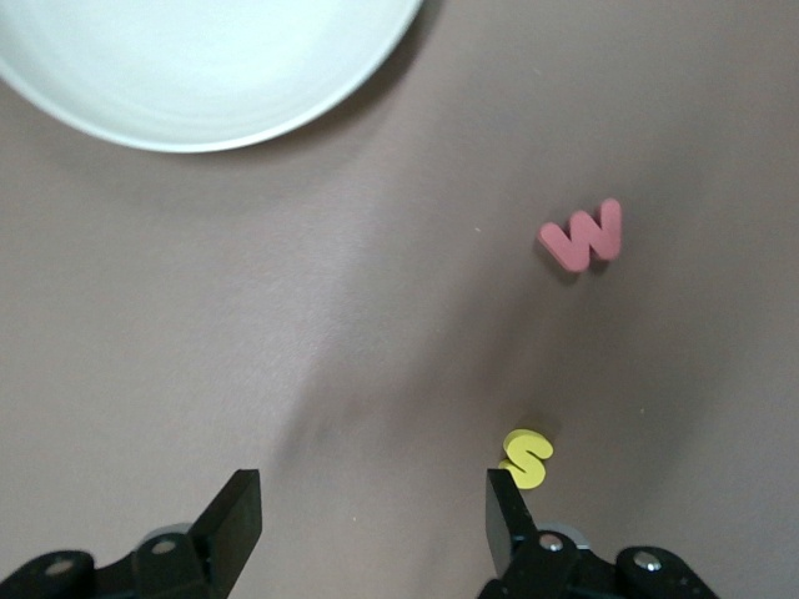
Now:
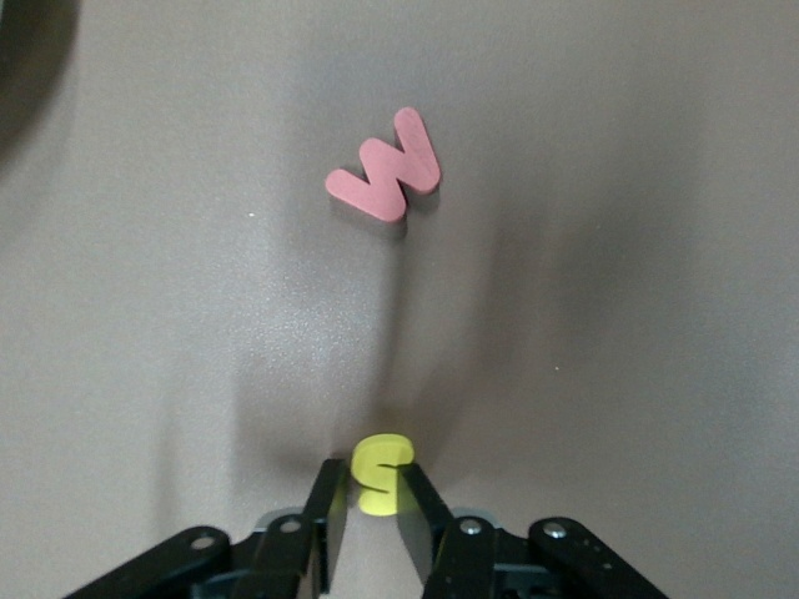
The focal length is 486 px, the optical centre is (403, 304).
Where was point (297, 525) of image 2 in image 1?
on the gripper
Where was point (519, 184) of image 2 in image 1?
[667, 277]
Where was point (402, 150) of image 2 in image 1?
[600, 226]
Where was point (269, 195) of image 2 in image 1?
[494, 222]
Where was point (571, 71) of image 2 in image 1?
[730, 214]
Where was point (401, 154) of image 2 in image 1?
[598, 228]
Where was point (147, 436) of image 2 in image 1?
[345, 356]
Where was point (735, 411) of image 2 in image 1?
[761, 490]
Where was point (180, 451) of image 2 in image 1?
[363, 375]
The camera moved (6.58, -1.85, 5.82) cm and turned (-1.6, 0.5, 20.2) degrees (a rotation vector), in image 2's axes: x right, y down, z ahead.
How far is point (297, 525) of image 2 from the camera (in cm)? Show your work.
Match in image 1: it moves with the camera, so can't triangulate
Depth ≈ 11.8 cm
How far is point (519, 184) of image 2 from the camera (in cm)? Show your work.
Match in image 1: (667, 277)
Lens distortion: small
Without the rotation = (667, 277) rotated by (1.6, -0.5, -20.2) degrees = (635, 175)
Parallax in x = 635 - 519 = 116 px
Pixels from centre = 635 - 403 = 232 px
Depth = (focal length × move right - pixels from centre × move ahead) / parallax = (486 × 6.58 - 232 × 5.82) / 116 = (3197.88 - 1350.24) / 116 = 1847.64 / 116 = 15.9 cm
